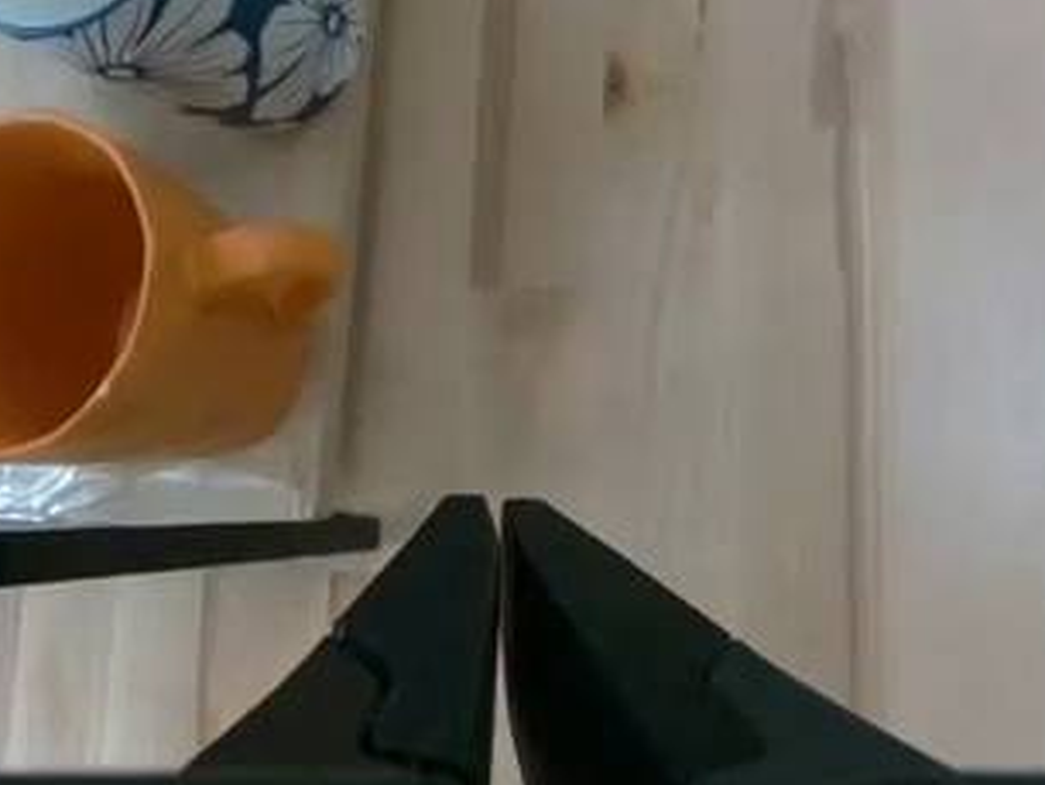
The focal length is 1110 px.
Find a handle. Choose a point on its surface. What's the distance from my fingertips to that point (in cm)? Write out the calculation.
Where the fingertips would meet: at (496, 544), depth ≈ 11.0 cm
Handle: at (265, 269), depth ≈ 26.2 cm
Ahead = object depth - fingertip depth = 26.2 - 11.0 = 15.2 cm
Right of the fingertips ≈ -4.0 cm
Down from the fingertips ≈ -3.8 cm
Distance = sqrt(ahead^2 + right^2 + down^2) = sqrt(15.2^2 + (-4.0)^2 + (-3.8)^2) = 16.2 cm
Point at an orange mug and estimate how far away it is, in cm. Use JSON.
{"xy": [97, 317], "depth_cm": 34.8}
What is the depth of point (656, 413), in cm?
34.4
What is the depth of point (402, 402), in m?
0.377
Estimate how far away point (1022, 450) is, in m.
0.302
